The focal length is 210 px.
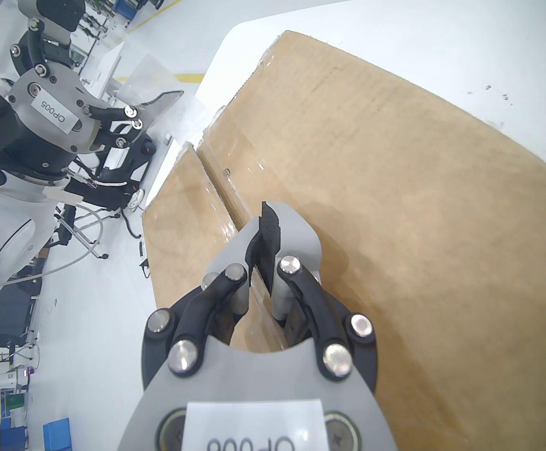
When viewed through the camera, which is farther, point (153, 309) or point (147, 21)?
point (147, 21)

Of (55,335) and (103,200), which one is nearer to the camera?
(103,200)

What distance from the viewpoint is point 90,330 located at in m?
2.08

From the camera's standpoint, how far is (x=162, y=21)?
305.7cm

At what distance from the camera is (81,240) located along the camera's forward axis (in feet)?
6.46

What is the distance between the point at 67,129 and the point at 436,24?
1.464 ft

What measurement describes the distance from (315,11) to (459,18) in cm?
25.6

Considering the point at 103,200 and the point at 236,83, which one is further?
the point at 103,200

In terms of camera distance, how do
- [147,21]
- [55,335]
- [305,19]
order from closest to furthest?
[305,19]
[55,335]
[147,21]

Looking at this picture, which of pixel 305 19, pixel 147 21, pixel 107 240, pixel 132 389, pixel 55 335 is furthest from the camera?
pixel 147 21

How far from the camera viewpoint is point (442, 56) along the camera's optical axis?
8.92 inches

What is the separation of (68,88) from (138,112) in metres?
0.07

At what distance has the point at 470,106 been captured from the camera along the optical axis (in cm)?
20.1

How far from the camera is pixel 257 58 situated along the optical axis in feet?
1.47

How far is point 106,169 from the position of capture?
5.863 ft

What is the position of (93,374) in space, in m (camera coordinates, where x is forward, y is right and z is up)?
(1.855, -1.742, -1.604)

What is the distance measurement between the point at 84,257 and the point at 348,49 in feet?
11.60

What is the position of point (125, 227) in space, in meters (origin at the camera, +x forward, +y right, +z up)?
(2.066, -1.466, -0.131)

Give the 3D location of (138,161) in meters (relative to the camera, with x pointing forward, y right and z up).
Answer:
(1.937, -1.239, 0.512)

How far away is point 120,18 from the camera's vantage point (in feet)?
15.06

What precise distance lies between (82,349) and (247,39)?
326.0 cm

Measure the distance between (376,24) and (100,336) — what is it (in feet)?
9.42

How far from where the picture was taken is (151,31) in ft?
10.61
